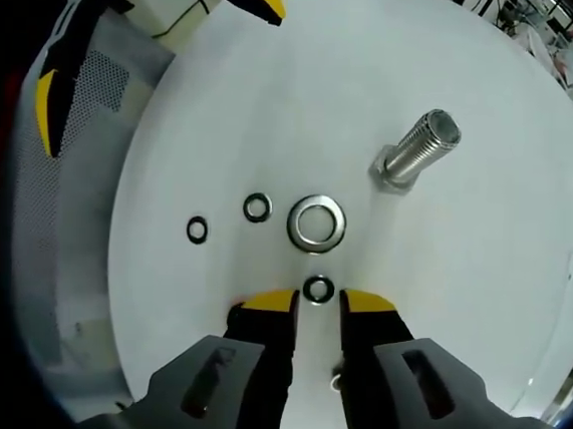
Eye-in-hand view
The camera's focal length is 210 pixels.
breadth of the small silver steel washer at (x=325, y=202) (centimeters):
3.7
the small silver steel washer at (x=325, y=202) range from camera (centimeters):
13.2
